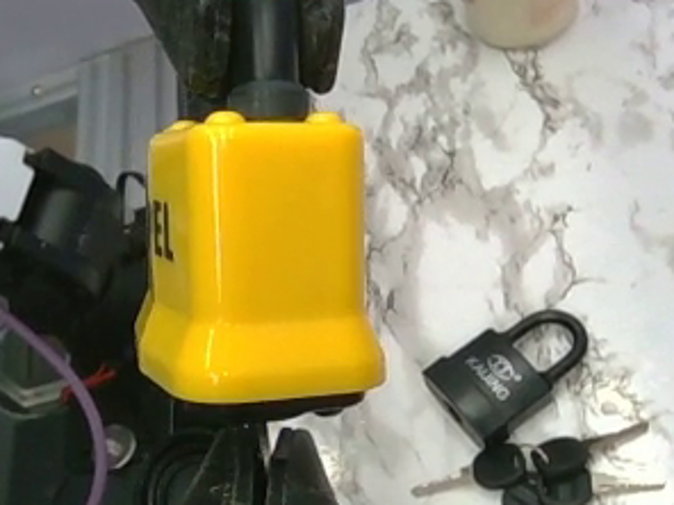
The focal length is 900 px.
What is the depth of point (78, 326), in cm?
54.6
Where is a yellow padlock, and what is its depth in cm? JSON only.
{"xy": [251, 317], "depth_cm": 10.8}
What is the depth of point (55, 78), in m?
0.776
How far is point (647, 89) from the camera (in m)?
0.573
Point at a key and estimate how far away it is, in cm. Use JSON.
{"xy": [499, 465], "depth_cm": 47.7}
